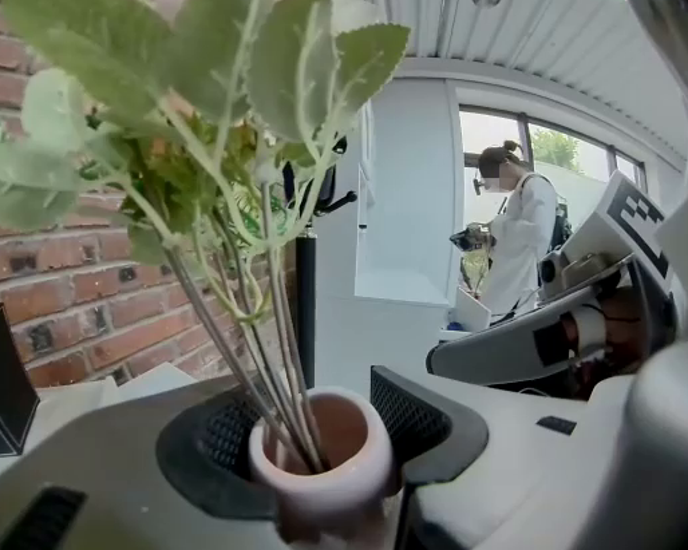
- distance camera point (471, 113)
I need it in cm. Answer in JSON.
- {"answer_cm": 175.0}
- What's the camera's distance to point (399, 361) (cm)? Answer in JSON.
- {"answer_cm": 77.3}
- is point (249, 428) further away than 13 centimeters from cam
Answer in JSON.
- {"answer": false}
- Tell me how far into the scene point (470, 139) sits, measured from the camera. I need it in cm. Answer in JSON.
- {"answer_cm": 180.6}
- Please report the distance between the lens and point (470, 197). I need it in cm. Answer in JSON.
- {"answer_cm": 190.4}
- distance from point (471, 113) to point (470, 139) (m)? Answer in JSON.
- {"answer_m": 0.369}
